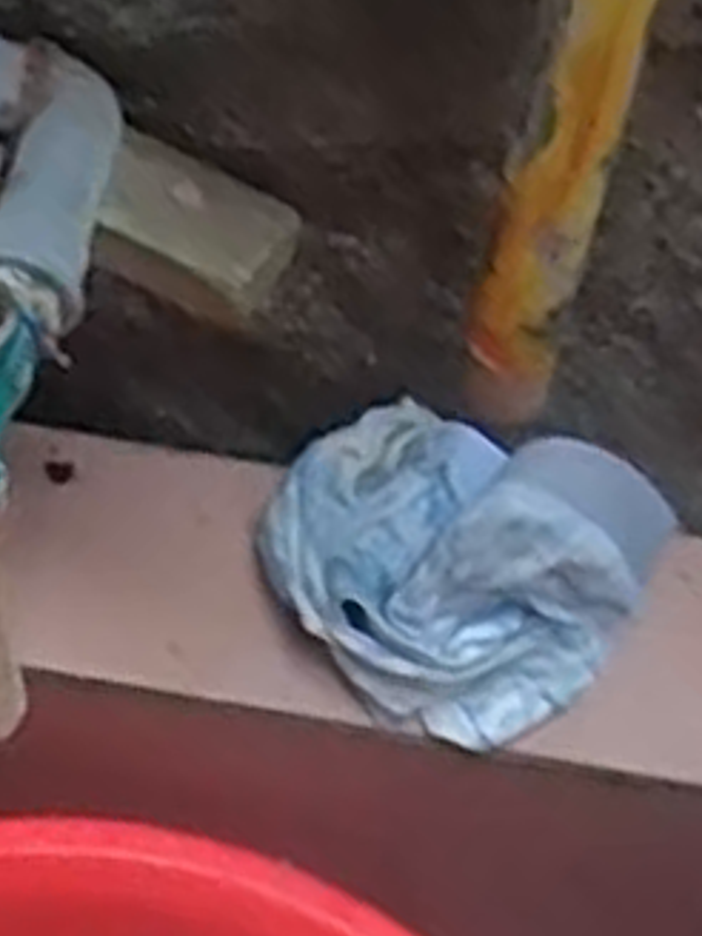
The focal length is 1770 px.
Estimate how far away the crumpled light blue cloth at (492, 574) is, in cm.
58.2
